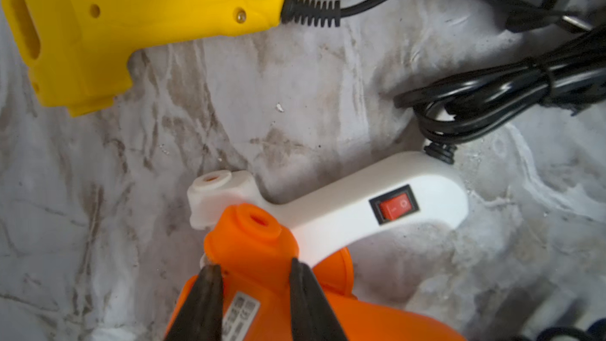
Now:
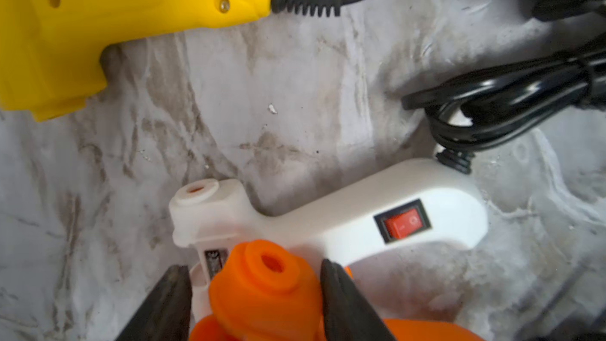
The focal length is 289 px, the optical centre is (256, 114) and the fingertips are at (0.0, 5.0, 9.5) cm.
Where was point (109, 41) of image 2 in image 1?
[137, 47]
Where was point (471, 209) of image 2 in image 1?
[454, 194]
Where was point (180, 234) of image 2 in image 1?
[196, 218]
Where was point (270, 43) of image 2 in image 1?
[278, 49]
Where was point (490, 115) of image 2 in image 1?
[469, 111]
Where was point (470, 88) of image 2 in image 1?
[451, 88]
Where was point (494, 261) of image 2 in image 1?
[478, 245]
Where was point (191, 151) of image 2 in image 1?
[206, 145]
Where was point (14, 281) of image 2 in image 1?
[38, 267]
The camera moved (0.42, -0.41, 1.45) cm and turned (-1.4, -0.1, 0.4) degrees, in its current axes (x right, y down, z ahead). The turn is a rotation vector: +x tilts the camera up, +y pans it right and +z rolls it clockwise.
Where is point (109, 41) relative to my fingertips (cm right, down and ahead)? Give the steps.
In image 1: (137, 47)
Lens distortion: small
With the camera's turn undone = (137, 47) rotated by (1.4, 0.1, -0.4) degrees = (136, 40)
Disparity in x = 136 - 109 = 27 px
Pixels from centre = 136 - 256 = -120 px
Depth = (focal length × move right - pixels from centre × move ahead) / disparity = (289 × 0.42 - (-120) × 1.45) / 27 = (121.38 - (-174)) / 27 = 295.38 / 27 = 10.9 cm
Right of the camera ≈ -5.6 cm
Down from the camera ≈ -2.6 cm
Offset = (right, down, depth) - fingertips = (-5.6, -2.6, 10.9) - (0.0, 5.0, 9.5) = (-5.6, -7.6, 1.4) cm
Between the fingers? no
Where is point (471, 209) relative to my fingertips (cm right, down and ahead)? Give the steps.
In image 1: (454, 194)
Lens distortion: small
With the camera's turn undone = (454, 194) rotated by (1.4, 0.1, -0.4) degrees = (454, 185)
Disparity in y = 185 - 209 = -24 px
Pixels from centre = 185 - 114 = 71 px
Depth = (focal length × move down - pixels from centre × move ahead) / disparity = (289 × (-0.41) - 71 × 1.45) / (-24) = (-118.49 - 102.95) / (-24) = -221.44 / (-24) = 9.2 cm
Right of the camera ≈ 6.9 cm
Down from the camera ≈ 2.8 cm
Offset = (right, down, depth) - fingertips = (6.9, 2.8, 9.2) - (0.0, 5.0, 9.5) = (6.9, -2.2, -0.3) cm
Between the fingers? no
